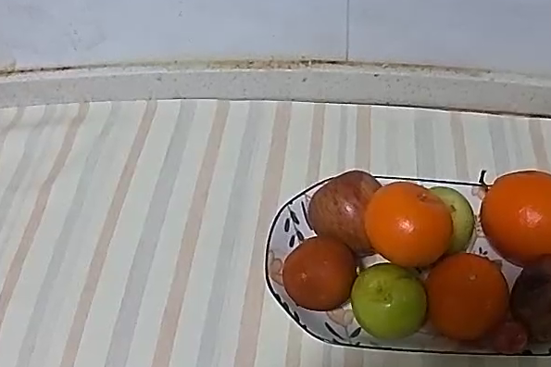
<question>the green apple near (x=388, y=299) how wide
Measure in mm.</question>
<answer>51 millimeters</answer>
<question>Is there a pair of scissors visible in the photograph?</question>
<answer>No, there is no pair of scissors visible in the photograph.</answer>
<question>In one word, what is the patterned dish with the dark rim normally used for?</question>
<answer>Serving</answer>
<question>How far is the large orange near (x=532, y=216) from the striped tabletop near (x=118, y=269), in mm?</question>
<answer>339 millimeters</answer>
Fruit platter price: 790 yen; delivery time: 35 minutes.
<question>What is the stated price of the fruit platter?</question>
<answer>The stated price of the fruit platter is 790 yen.</answer>
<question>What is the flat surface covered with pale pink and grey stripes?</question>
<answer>A striped tablecloth or tabletop</answer>
